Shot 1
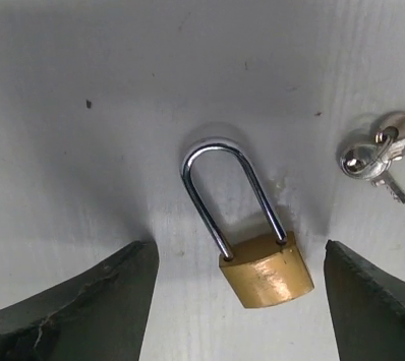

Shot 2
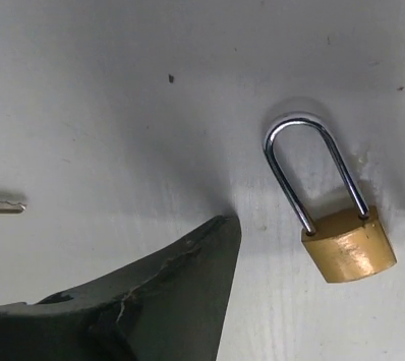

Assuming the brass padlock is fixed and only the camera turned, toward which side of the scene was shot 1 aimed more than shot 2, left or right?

right

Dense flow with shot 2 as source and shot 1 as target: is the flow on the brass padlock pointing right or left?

left

